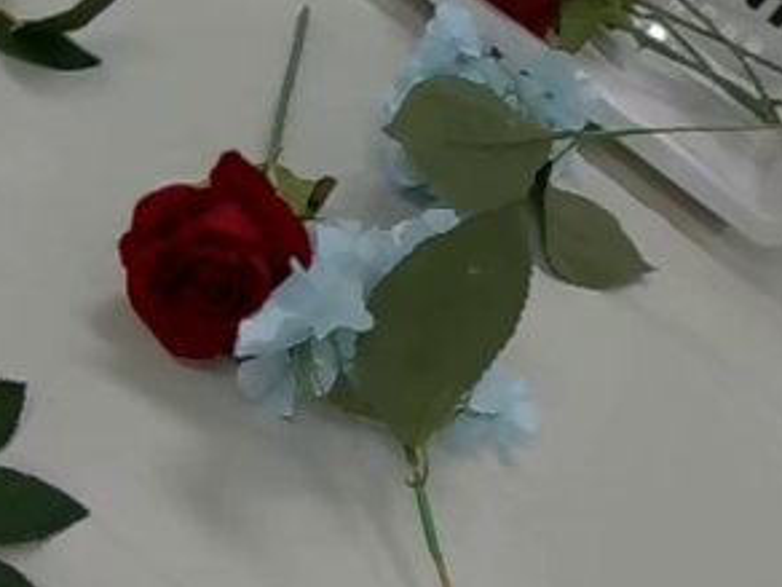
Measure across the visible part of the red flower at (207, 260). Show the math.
True size: about 8.0 cm
Edge pixels: (137, 315), (283, 202)
Size in the image = sqrt((283 - 137)^2 + (315 - 202)^2) = 185 px
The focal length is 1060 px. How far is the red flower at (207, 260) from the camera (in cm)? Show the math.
Depth = focal length * true size / size in the image = 1060 * 8.0 / 185 = 45.8 cm
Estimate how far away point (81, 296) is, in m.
0.471
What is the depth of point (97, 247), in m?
0.493
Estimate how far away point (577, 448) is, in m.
0.562
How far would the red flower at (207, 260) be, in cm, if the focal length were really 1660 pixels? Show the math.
Depth = focal length * true size / size in the image = 1660 * 8.0 / 185 = 71.8 cm
